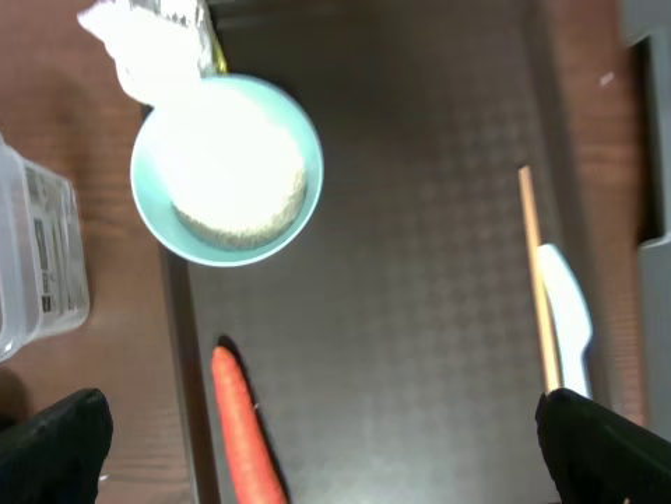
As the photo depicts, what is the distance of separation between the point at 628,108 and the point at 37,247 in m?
0.418

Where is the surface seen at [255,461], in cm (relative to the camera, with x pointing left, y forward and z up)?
(5.3, 29.6, -13.7)

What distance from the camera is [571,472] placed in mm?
86

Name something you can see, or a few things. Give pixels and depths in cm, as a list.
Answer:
- crumpled napkin [143,41]: 28.4 cm

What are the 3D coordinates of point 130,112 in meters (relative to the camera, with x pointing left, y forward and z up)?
(0.152, 0.332, 0.103)

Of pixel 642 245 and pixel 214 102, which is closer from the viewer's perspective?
pixel 214 102

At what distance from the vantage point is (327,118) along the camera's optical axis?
0.334m

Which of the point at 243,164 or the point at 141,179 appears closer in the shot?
the point at 141,179

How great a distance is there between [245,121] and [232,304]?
0.127 meters

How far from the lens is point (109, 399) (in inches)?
12.55

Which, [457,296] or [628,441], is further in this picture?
[457,296]

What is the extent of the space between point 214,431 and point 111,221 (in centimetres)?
16.8

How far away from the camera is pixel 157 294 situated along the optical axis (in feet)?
1.065

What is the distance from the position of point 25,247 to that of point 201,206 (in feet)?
0.354

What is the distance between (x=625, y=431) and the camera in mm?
73

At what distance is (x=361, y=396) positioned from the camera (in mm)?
322

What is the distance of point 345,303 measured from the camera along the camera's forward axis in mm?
326

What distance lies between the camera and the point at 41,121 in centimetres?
32.9
